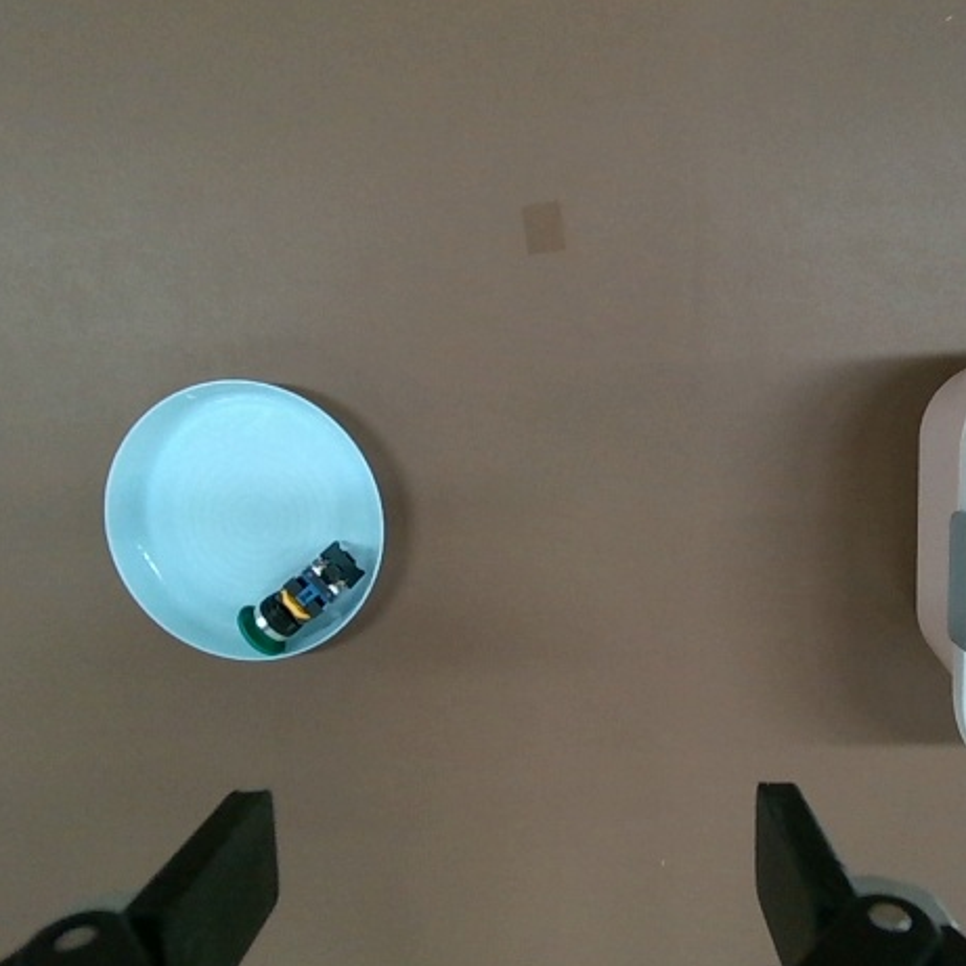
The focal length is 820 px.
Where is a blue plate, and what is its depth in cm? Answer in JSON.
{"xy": [237, 478], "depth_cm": 53.7}
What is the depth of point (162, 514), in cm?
54.6
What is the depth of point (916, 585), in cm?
51.9
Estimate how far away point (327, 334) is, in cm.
51.7
